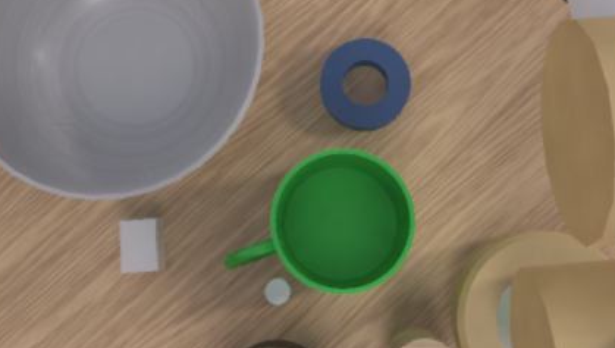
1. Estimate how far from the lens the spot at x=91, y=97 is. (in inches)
22.5in
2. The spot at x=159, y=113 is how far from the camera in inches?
22.4in
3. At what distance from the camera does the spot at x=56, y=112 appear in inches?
22.0in
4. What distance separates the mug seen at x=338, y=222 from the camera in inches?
22.0in
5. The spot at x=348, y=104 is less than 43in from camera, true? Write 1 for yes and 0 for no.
1
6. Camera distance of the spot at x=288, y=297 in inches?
21.2in
